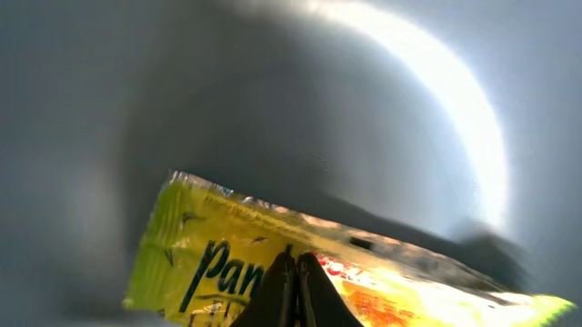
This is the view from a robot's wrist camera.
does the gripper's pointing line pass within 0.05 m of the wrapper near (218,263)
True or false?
true
